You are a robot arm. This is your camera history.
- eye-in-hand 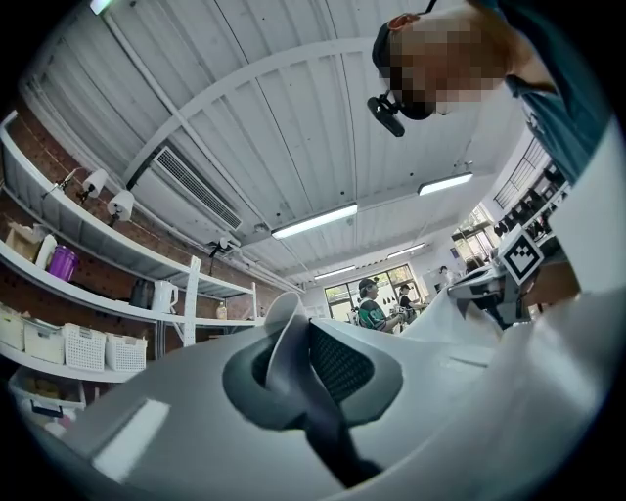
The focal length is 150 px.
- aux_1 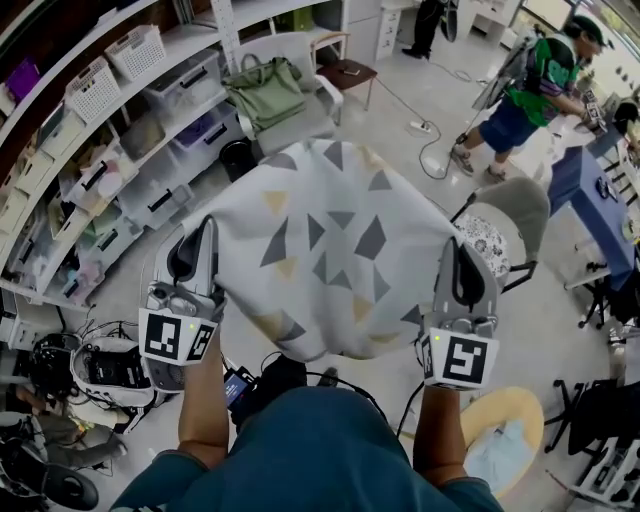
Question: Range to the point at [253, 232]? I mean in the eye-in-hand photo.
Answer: Approximately 8.1 ft.

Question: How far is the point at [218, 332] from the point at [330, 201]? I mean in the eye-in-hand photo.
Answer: Approximately 8.4 ft.

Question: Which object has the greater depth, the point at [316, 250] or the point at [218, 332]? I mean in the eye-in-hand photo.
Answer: The point at [316, 250].

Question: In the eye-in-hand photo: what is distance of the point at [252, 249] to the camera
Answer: Approximately 9.6 ft.

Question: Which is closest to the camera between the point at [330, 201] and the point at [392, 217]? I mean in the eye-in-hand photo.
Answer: The point at [330, 201].

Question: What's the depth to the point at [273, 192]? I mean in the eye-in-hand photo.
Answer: Approximately 6.0 ft.

